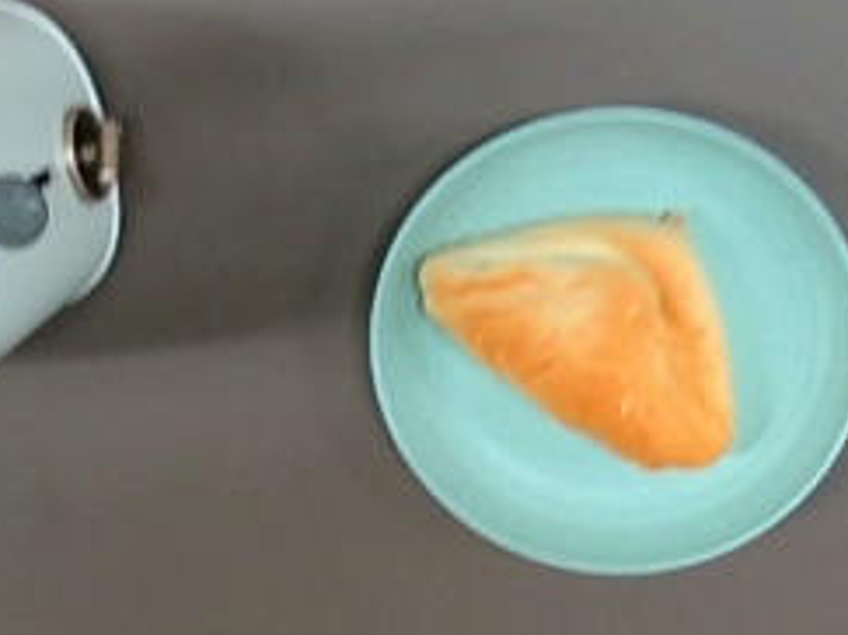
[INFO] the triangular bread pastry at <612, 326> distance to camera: 20.4 inches
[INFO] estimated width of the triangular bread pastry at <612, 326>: 4.0 inches
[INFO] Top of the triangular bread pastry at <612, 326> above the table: 1.9 inches
